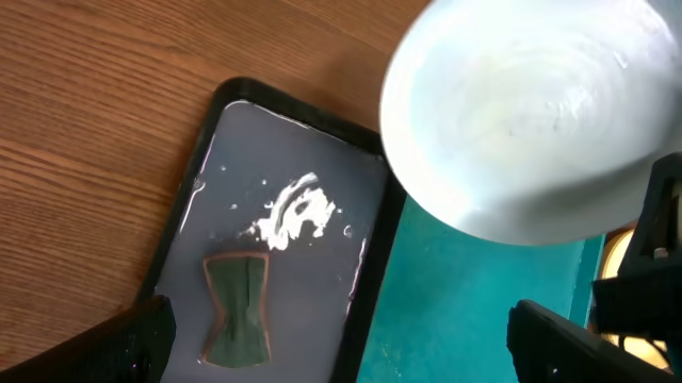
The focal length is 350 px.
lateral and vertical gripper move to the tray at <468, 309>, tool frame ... Right: 5.4 inches, then down: 8.3 inches.
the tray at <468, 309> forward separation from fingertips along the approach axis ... 8.4 inches.
